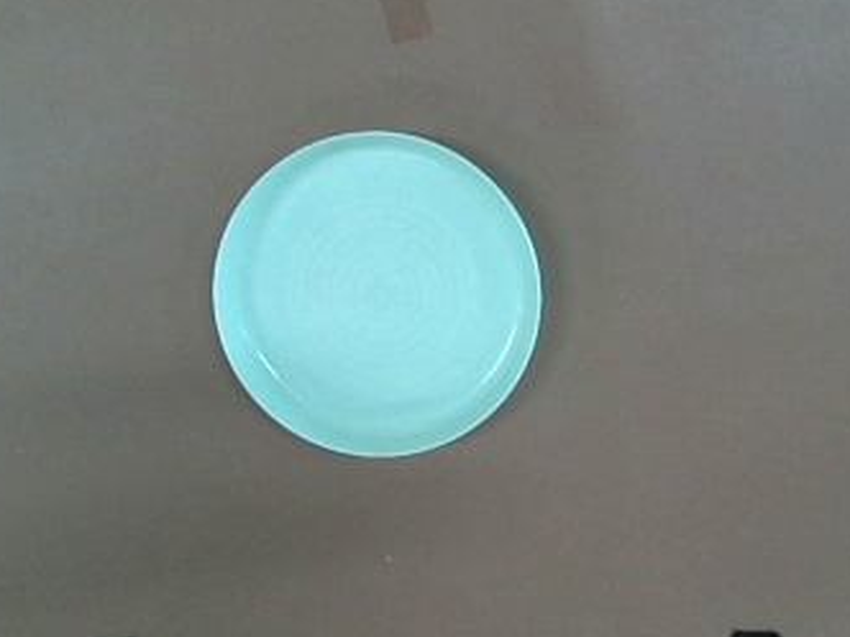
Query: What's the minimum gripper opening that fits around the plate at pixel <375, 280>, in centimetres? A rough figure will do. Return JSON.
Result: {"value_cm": 19}
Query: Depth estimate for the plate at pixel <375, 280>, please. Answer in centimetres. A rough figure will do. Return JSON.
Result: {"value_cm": 57}
